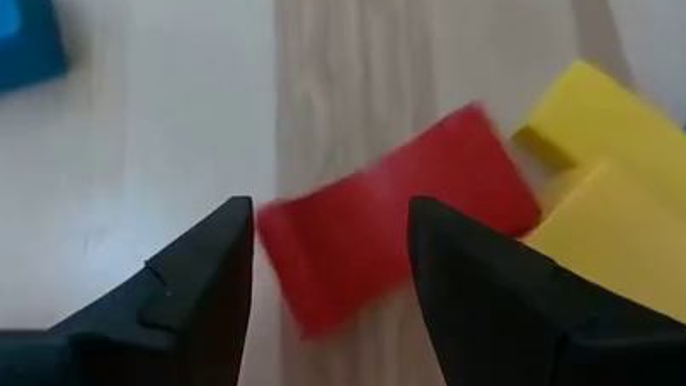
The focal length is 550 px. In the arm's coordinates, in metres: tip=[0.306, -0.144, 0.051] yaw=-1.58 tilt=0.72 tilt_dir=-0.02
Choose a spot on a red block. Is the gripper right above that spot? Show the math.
Red block: at (383, 237)
Spot straight below the gripper: (321, 241)
Error right in the image: about 0.015 m
Error up in the image: about 0.003 m
Image right, in the arm's axes = (cos(yaw), sin(yaw)) = (cos(-1.58), sin(-1.58)) = (-0.009, -1.000)
Image up, in the arm's axes = (-sin(yaw), cos(yaw)) = (1.000, -0.009)
Move = error right * image right + error up * image up = 0.015 * (-0.009, -1.000) + 0.003 * (1.000, -0.009) = (0.003, -0.015) m
Goal = tip + move = (0.306, -0.144) + (0.003, -0.015) = (0.309, -0.159) m
Distance to move = sqrt(0.003^2 + (-0.015)^2) = 0.015 m
Lined up (within 0.02 m)? 0.015 < 0.02, so yes
